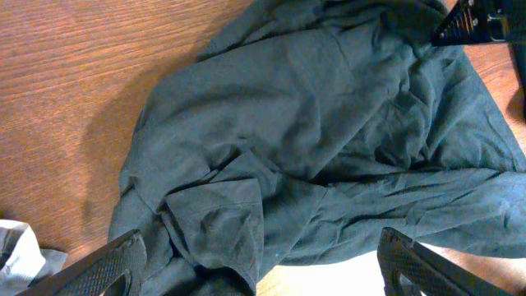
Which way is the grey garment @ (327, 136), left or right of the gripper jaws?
right

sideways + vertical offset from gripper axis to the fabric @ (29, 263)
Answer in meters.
0.173 m left and 0.091 m down

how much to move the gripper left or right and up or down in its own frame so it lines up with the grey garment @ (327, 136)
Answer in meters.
0.072 m right and 0.047 m down

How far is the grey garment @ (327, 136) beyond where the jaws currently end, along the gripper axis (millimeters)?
205 mm

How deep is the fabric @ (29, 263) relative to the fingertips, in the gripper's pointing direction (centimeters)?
6.7 cm

